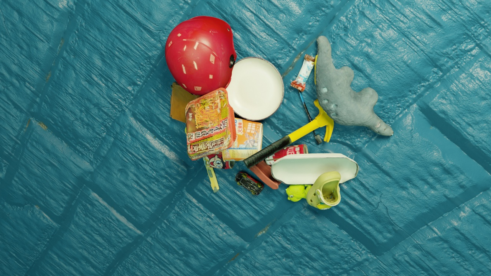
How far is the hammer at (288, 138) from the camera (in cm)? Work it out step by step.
Edges: (247, 168), (321, 106)
Actual size across the view ~ 28.6 cm
Size in the image = sqrt((321 - 247)**2 + (168 - 106)**2) = 97 px
Focal length ~ 350 px
Depth = focal length * actual size / size in the image = 350 * 28.6 / 97 = 103.2 cm
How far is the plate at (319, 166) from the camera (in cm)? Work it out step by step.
Edges: (271, 169), (358, 167)
Actual size across the view ~ 27.4 cm
Size in the image = sqrt((358 - 271)**2 + (169 - 167)**2) = 87 px
Depth = focal length * actual size / size in the image = 350 * 27.4 / 87 = 110.2 cm
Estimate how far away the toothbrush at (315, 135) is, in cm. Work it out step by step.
Edges: (298, 91), (321, 143)
Actual size across the view ~ 17.5 cm
Size in the image = sqrt((321 - 298)**2 + (143 - 91)**2) = 57 px
Depth = focal length * actual size / size in the image = 350 * 17.5 / 57 = 107.5 cm
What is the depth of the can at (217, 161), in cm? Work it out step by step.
Edges: (204, 159), (234, 161)
Actual size across the view ~ 10.5 cm
Size in the image = sqrt((234 - 204)**2 + (161 - 159)**2) = 30 px
Depth = focal length * actual size / size in the image = 350 * 10.5 / 30 = 122.5 cm
